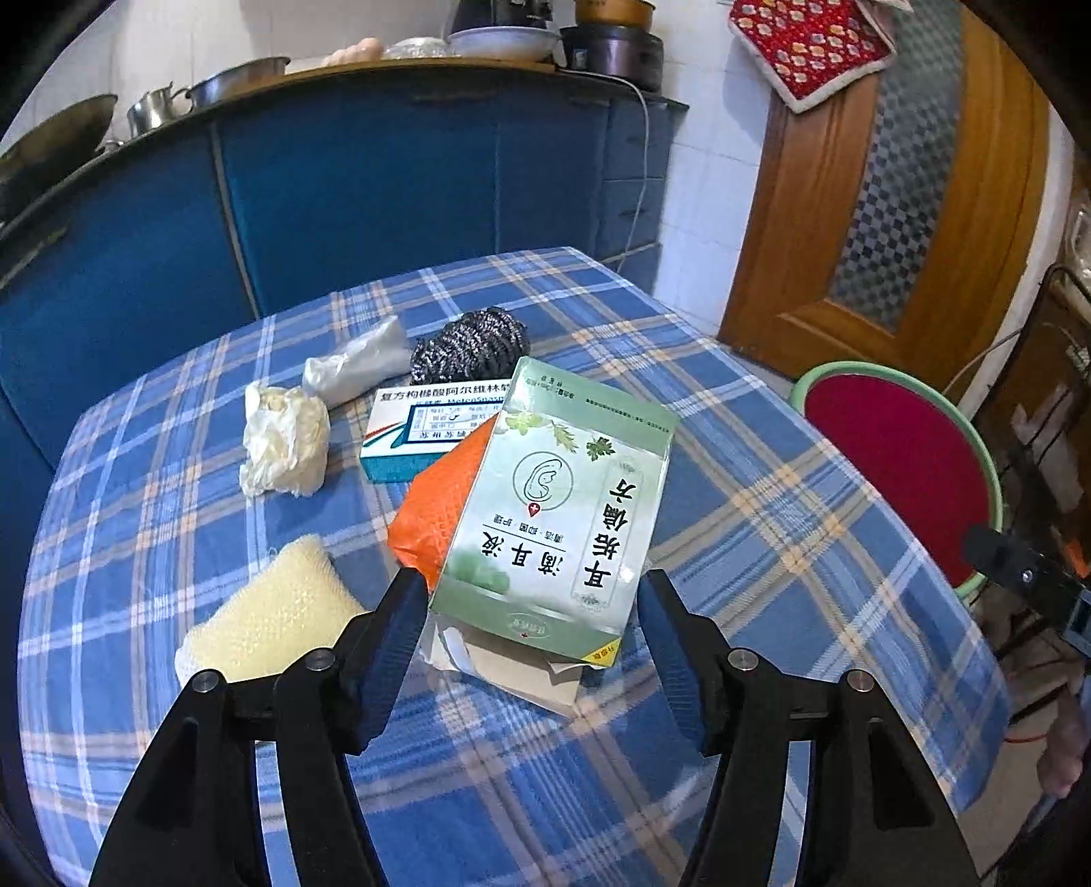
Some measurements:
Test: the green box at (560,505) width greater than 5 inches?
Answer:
No
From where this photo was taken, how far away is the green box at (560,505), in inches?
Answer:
I'd estimate 4.8 inches.
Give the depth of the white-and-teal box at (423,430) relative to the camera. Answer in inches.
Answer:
It's roughly 7.4 inches from the lens.
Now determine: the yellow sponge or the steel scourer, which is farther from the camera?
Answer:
That's the steel scourer.
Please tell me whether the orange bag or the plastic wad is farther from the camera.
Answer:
Probably the plastic wad.
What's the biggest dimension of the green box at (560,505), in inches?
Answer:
About 3.2 inches, I think.
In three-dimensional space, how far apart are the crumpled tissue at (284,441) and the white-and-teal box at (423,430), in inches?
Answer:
Around 2.5 inches, point to point.
